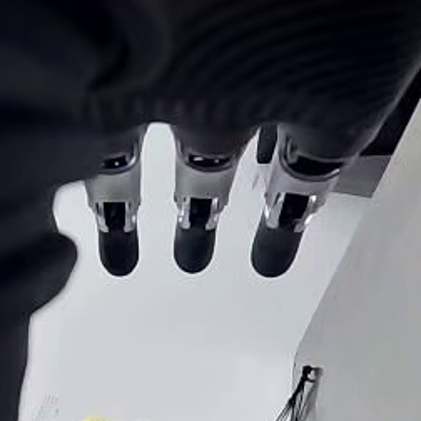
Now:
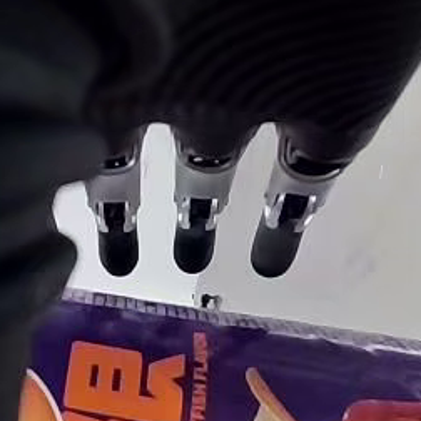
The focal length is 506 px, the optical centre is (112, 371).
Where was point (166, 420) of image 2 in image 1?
out of view
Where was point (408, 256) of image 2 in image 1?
out of view
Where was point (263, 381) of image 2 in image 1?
out of view
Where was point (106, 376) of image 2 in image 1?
out of view
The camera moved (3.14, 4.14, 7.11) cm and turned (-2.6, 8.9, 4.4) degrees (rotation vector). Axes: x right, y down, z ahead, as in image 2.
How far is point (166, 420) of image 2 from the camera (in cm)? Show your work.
In image 1: out of view, so can't triangulate
Depth ≈ 10.3 cm
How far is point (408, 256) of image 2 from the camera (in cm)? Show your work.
In image 1: out of view, so can't triangulate
Depth ≈ 23.7 cm
